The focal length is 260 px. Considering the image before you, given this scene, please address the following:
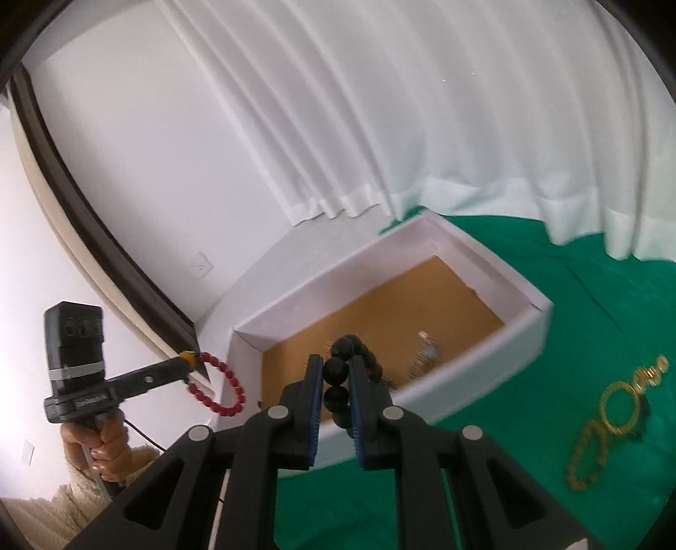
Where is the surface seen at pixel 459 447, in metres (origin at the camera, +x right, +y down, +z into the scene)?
(0.035, 0.043, 0.056)

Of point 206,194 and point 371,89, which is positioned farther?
point 206,194

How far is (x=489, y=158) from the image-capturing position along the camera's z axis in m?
0.41

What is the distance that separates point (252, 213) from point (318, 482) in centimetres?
99.8

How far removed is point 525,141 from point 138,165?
3.857 ft

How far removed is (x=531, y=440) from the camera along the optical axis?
0.635 feet

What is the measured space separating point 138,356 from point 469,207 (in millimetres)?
1225

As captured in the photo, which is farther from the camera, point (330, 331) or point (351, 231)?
point (351, 231)

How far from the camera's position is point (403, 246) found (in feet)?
1.59

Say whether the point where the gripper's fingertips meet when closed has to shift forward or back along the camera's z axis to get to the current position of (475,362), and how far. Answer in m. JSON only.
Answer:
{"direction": "forward", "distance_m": 0.091}

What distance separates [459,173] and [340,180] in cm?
42.2

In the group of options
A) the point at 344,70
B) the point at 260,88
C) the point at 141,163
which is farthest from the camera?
the point at 141,163

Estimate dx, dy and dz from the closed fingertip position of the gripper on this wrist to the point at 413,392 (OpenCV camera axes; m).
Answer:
(0.078, 0.063, 0.104)

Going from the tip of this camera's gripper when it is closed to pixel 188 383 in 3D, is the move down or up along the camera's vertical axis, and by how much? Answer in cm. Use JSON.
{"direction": "down", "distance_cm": 4.5}

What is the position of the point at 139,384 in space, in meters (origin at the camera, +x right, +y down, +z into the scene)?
(-0.161, 0.078, 0.161)

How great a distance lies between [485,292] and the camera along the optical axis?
1.133 feet

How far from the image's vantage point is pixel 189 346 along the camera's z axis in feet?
2.75

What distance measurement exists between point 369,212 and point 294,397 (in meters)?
0.84

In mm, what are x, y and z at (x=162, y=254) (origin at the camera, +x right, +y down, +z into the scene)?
(-664, -142, 845)

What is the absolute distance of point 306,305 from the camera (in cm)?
52.4

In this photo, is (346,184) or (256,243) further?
(256,243)

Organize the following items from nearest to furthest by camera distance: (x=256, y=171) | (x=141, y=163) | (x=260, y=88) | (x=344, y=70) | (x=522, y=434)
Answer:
(x=522, y=434)
(x=344, y=70)
(x=260, y=88)
(x=141, y=163)
(x=256, y=171)

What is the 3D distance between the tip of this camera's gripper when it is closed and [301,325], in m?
0.43

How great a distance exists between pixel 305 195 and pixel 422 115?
25.05 inches

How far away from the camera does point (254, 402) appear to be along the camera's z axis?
0.45 m

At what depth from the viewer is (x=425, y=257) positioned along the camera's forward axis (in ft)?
1.66

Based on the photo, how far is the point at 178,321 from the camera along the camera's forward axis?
0.86 meters
